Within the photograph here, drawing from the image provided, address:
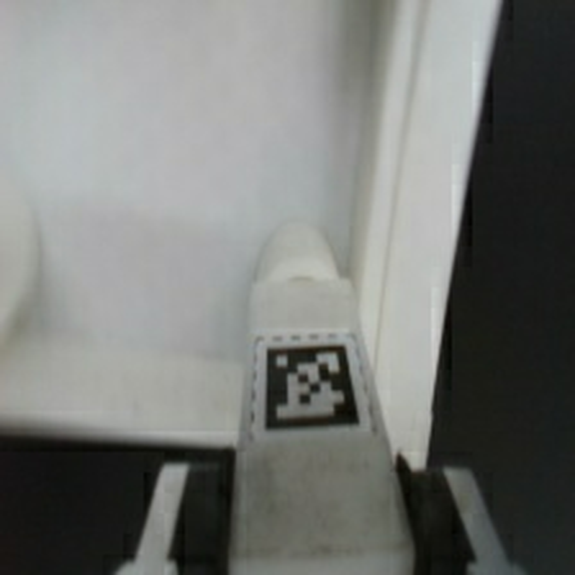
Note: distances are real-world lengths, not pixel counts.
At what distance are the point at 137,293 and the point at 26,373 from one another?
0.130 ft

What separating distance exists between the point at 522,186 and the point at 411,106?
0.209ft

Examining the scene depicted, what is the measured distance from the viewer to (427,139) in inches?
4.77

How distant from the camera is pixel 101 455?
0.174 m

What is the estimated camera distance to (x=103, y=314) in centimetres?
15.7

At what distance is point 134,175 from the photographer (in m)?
0.147

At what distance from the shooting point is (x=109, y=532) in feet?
0.599

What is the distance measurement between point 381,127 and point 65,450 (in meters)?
0.150

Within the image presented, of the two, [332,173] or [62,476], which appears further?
[62,476]

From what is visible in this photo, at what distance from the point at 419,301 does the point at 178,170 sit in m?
0.088

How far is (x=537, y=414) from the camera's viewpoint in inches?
6.89

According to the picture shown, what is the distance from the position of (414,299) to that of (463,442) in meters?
0.068

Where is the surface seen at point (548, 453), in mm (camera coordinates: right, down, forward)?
(113, 42, 179)

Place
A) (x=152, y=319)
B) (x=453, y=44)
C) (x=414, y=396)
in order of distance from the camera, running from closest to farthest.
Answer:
(x=453, y=44), (x=414, y=396), (x=152, y=319)

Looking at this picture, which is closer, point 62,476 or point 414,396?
point 414,396

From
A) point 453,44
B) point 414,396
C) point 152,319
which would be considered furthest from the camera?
point 152,319

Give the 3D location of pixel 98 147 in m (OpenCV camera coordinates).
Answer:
(-0.069, -0.027, 0.145)

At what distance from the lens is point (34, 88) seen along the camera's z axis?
0.141m

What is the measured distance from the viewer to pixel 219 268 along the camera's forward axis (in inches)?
6.11

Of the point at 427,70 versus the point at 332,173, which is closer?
the point at 427,70

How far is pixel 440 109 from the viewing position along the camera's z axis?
119 millimetres

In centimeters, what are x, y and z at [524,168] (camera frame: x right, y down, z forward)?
(8.8, -2.4, 15.3)

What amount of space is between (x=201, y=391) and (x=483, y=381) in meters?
0.116
